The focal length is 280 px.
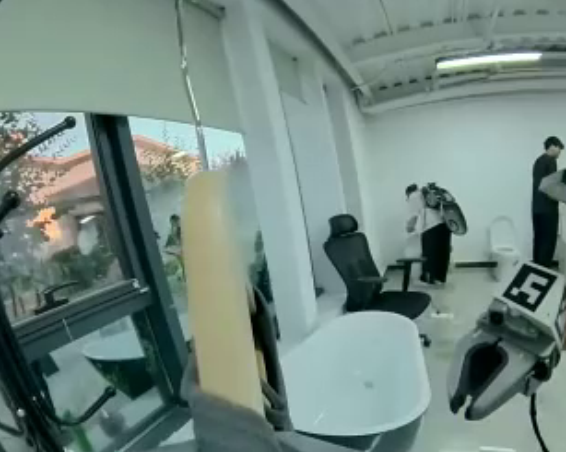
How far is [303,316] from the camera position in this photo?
1662 mm

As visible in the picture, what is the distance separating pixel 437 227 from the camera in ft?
9.65

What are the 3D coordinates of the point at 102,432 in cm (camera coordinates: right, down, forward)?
(-76.1, 83.6, 80.0)

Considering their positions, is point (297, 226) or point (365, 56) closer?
point (297, 226)

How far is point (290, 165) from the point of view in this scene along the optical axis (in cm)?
173.2

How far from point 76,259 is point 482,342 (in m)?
1.11

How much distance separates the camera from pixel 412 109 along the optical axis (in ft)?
12.14

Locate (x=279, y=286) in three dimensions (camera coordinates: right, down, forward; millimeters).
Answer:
(-19, 372, 1693)

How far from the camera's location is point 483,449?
1.00 meters

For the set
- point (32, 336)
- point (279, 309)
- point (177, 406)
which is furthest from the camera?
point (279, 309)

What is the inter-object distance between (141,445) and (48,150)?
122.1cm

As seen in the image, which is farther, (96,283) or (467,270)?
(467,270)

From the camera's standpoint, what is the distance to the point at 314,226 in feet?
8.14

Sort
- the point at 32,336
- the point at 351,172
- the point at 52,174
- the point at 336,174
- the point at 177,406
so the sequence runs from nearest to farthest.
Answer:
the point at 32,336 < the point at 52,174 < the point at 177,406 < the point at 336,174 < the point at 351,172

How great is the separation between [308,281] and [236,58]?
1.44 m

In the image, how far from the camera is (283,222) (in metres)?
1.65

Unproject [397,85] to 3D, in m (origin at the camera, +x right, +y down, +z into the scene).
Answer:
(1.562, -1.964, 3.766)

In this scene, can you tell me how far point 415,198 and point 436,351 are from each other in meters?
1.60

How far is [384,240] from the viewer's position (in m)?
3.92

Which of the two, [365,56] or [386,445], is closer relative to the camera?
[386,445]

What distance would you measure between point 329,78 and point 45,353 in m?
3.22

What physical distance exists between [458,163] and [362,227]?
179.1 cm

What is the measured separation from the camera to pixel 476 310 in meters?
2.44
